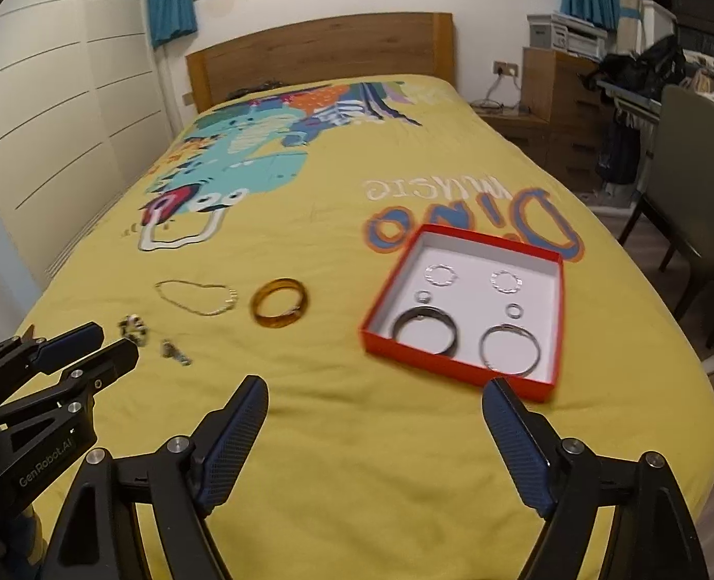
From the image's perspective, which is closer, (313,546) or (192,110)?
(313,546)

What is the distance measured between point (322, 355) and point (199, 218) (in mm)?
460

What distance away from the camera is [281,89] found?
1.37 meters

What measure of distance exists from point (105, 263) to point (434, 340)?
726 mm

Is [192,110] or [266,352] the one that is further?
[192,110]

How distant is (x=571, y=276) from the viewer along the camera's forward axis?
36.8 cm

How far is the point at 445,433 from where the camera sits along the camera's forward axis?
0.26 metres

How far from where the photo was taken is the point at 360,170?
67.8 cm

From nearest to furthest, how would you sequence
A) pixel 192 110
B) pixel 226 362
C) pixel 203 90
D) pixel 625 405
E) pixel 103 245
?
pixel 625 405, pixel 226 362, pixel 103 245, pixel 203 90, pixel 192 110

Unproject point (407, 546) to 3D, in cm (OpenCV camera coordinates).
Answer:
(3.6, 19.8, 18.3)

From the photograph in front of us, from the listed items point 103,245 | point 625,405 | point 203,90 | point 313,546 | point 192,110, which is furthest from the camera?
point 192,110

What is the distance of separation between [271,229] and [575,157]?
5.735 feet

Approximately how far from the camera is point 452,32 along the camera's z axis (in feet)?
4.18

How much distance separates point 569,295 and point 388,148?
1.991 feet

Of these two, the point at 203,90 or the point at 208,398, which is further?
the point at 203,90

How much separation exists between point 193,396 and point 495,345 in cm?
34.6

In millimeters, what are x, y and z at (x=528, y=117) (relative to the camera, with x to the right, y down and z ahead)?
(910, -941, 1351)

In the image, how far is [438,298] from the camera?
1.246 feet

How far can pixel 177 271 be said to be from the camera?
1.601 ft

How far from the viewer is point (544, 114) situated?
1.32 meters

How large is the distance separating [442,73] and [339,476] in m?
1.91

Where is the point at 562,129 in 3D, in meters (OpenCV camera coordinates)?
(1.100, -0.885, 1.293)

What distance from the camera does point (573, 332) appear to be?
30.7 centimetres
